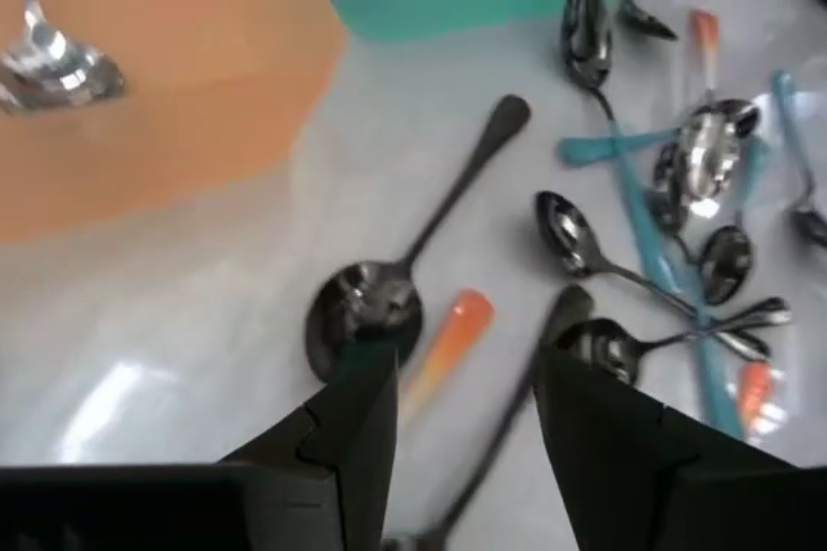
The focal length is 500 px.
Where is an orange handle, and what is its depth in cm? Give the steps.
Location: (452, 340)
Edge pixels: (419, 412), (482, 294)
Apparent size = sqrt((482 - 419)^2 + (412 - 294)^2) = 134 px
True size ≈ 5.9 cm
Distance = focal length * true size / apparent size = 500 * 5.9 / 134 = 22.0 cm
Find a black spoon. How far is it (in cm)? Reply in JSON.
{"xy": [417, 244], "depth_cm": 22.1}
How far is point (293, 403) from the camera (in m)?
0.178
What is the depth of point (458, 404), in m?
0.201
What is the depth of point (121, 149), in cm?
16.1
